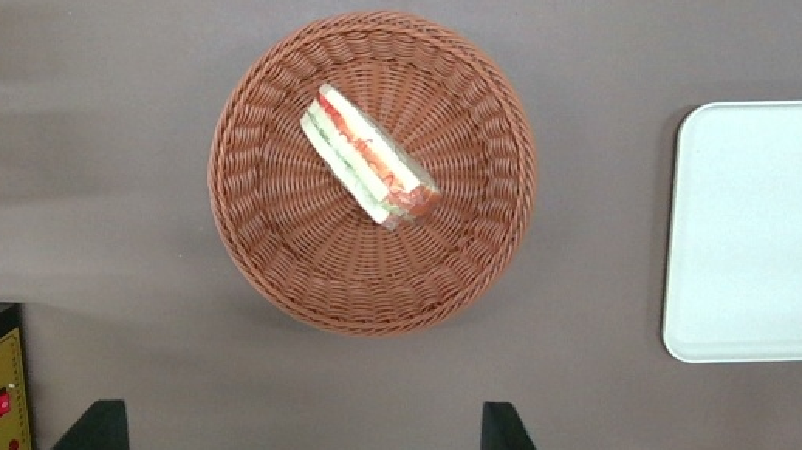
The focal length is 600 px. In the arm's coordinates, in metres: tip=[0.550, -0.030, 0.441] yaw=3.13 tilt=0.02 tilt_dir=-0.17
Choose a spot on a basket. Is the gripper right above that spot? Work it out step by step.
Basket: pixel (347, 276)
Spot straight below the gripper: (349, 201)
Offset right in the image ≈ -0.003 m
Offset up in the image ≈ -0.075 m
Image right, in the arm's axes = (cos(yaw), sin(yaw)) = (cos(3.13), sin(3.13)) = (-1.000, 0.012)
Image up, in the arm's axes = (-sin(yaw), cos(yaw)) = (-0.012, -1.000)
Move = offset right × image right + offset up × image up = -0.003 × (-1.000, 0.012) + (-0.075) × (-0.012, -1.000) = (0.004, 0.075) m
Target = tip + move = (0.550, -0.030) + (0.004, 0.075) = (0.554, 0.045) m
Distance to move = √(0.004² + 0.075²) = 0.075 m
Lined up (within 0.02 m)? 0.075 ≥ 0.02, so no
